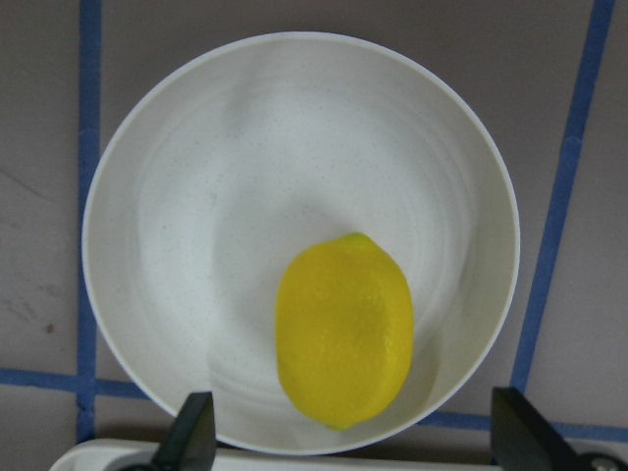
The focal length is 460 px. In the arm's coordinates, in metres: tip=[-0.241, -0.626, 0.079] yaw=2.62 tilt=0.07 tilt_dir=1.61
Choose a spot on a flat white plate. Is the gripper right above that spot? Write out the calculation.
Flat white plate: pixel (196, 195)
Where the gripper would land: (343, 370)
Gap right in the image ≈ -0.064 m
Gap up in the image ≈ 0.068 m
Image right, in the arm's axes = (cos(yaw), sin(yaw)) = (cos(2.62), sin(2.62)) = (-0.867, 0.498)
Image up, in the arm's axes = (-sin(yaw), cos(yaw)) = (-0.498, -0.867)
Move = gap right × image right + gap up × image up = -0.064 × (-0.867, 0.498) + 0.068 × (-0.498, -0.867) = (0.022, -0.091) m
Target = tip + move = (-0.241, -0.626) + (0.022, -0.091) = (-0.219, -0.717) m
Length of the move = √(0.022² + (-0.091)²) = 0.094 m
Lined up (within 0.02 m)? 0.094 ≥ 0.02, so no
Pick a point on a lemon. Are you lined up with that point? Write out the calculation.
Lemon: pixel (342, 329)
Where the gripper would land: (343, 370)
Gap right in the image ≈ 0.000 m
Gap up in the image ≈ 0.017 m
Image right, in the arm's axes = (cos(yaw), sin(yaw)) = (cos(2.62), sin(2.62)) = (-0.867, 0.498)
Image up, in the arm's axes = (-sin(yaw), cos(yaw)) = (-0.498, -0.867)
Move = gap right × image right + gap up × image up = 0.000 × (-0.867, 0.498) + 0.017 × (-0.498, -0.867) = (-0.008, -0.015) m
Target = tip + move = (-0.241, -0.626) + (-0.008, -0.015) = (-0.249, -0.641) m
Length of the move = √((-0.008)² + (-0.015)²) = 0.017 m
Lined up (within 0.02 m)? 0.017 < 0.02, so yes
